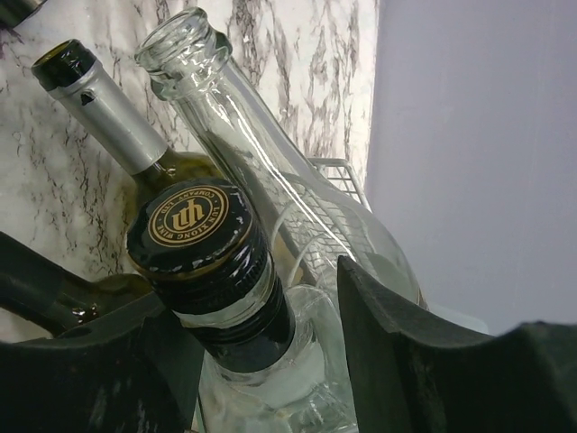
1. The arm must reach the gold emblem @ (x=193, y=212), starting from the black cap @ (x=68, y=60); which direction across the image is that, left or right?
Right.
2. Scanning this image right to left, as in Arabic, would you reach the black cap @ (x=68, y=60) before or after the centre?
After.
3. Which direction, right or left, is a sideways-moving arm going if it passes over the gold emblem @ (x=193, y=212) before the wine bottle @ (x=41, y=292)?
Left.
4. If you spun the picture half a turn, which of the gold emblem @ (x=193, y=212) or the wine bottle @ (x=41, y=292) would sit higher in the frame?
The wine bottle.
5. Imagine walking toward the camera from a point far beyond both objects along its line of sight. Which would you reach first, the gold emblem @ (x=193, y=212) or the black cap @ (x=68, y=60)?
The black cap.
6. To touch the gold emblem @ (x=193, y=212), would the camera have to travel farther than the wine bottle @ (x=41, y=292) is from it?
No.
